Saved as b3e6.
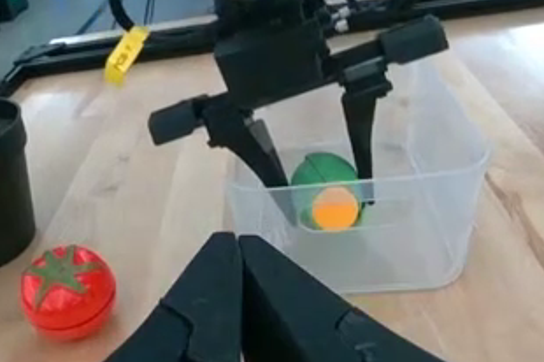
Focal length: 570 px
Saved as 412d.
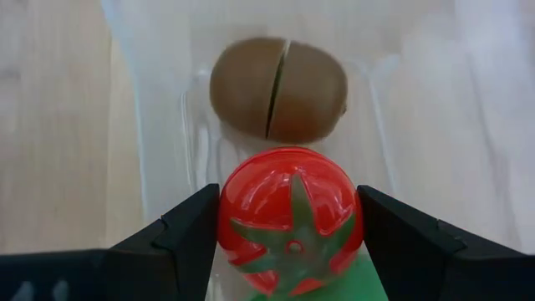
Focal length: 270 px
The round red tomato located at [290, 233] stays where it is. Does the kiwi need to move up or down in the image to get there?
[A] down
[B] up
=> A
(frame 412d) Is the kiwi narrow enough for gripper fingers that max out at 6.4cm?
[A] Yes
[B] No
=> A
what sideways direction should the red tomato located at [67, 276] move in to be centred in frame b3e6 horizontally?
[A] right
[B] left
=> A
